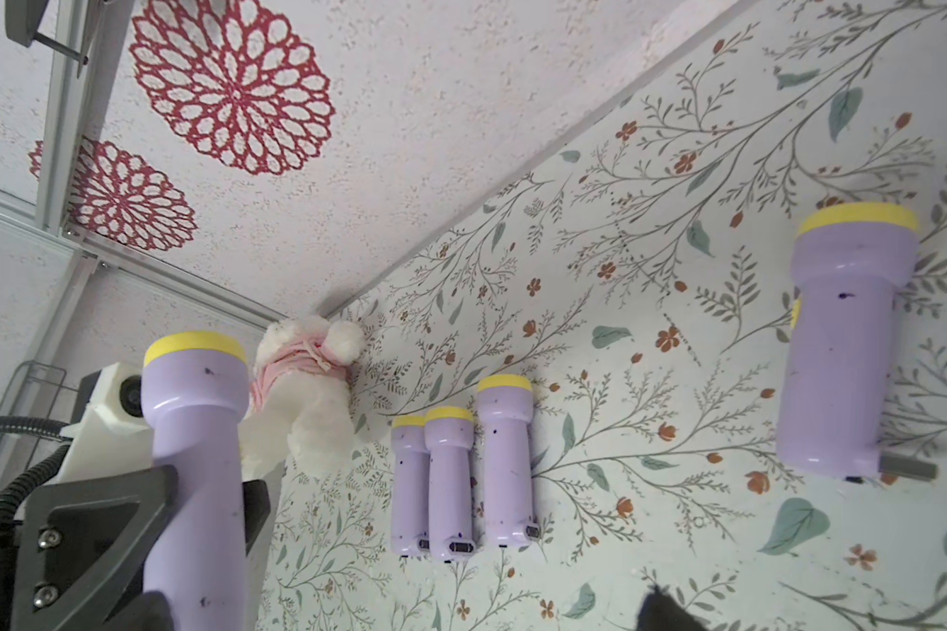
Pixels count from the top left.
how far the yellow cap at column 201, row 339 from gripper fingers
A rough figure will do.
16 centimeters

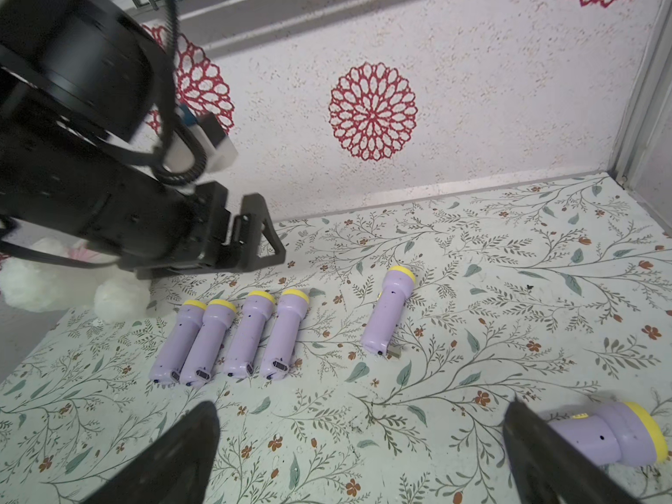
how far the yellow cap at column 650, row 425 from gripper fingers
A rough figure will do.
30 centimeters

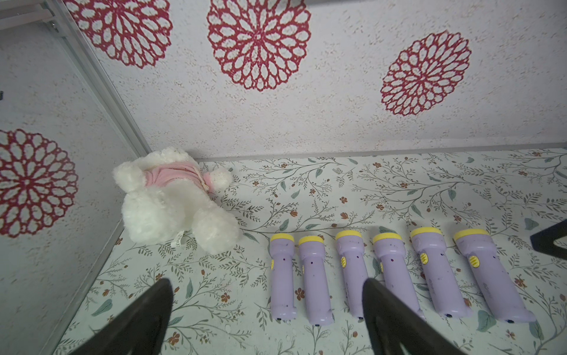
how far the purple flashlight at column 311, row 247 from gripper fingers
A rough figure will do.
26 centimeters

